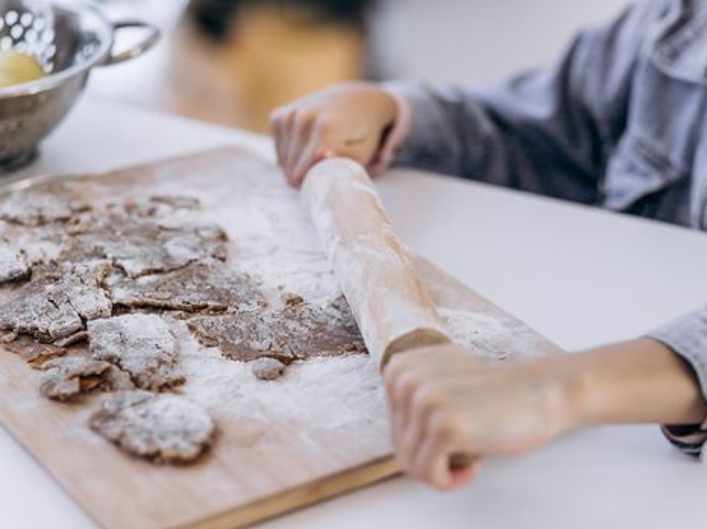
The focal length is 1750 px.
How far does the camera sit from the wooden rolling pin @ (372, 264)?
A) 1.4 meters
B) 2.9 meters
A

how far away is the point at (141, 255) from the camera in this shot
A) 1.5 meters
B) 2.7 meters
A

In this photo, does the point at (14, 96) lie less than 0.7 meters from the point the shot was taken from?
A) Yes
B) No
B

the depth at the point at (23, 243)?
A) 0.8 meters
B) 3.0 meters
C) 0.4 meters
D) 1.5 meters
D

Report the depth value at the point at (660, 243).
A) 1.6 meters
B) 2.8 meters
A

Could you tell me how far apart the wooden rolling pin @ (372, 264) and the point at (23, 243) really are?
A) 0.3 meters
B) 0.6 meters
A

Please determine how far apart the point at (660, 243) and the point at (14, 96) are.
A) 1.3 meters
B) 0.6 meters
B

